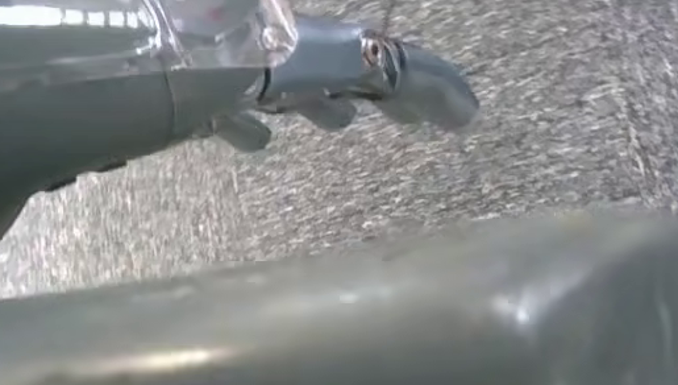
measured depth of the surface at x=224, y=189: 758 mm
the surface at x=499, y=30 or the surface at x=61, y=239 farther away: the surface at x=61, y=239
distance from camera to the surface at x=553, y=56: 588 mm
